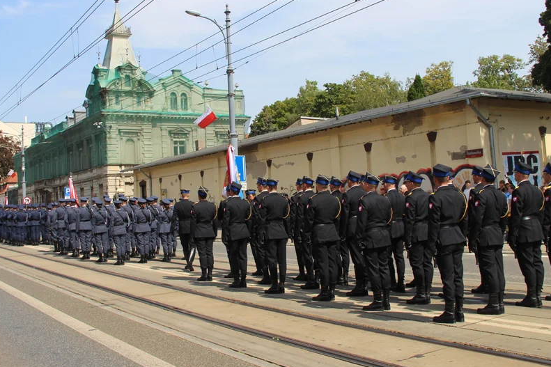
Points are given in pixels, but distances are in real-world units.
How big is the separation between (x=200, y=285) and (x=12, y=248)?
17650 millimetres

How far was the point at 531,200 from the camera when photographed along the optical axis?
25.9 ft

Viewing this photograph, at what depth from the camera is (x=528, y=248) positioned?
7.86 metres

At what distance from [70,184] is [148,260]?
16620 mm

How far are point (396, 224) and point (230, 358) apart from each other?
3828mm

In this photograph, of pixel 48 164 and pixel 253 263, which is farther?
pixel 48 164

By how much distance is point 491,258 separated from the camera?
24.5 ft

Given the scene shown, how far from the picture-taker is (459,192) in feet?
24.6

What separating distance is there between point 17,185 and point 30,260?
64182 millimetres

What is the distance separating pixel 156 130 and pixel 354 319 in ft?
159

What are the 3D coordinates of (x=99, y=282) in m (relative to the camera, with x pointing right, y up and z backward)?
(-3.68, -2.07, -12.39)

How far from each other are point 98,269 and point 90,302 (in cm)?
550

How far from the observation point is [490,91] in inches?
779

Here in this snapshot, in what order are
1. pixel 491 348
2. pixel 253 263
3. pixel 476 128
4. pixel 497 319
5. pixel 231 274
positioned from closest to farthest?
pixel 491 348, pixel 497 319, pixel 231 274, pixel 253 263, pixel 476 128

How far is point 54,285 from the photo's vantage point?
12.2 meters

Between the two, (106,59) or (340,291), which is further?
(106,59)

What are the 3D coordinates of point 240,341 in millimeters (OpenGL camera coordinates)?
(-401, -1813, -6837)

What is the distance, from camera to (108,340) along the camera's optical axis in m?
7.07

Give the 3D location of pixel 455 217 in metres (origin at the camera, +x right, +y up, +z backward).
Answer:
(2.24, -0.42, -7.38)

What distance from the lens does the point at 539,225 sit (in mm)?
7893

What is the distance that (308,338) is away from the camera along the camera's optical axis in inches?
267

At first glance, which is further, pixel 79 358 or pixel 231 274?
pixel 231 274

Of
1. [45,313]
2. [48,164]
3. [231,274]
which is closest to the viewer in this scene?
[45,313]
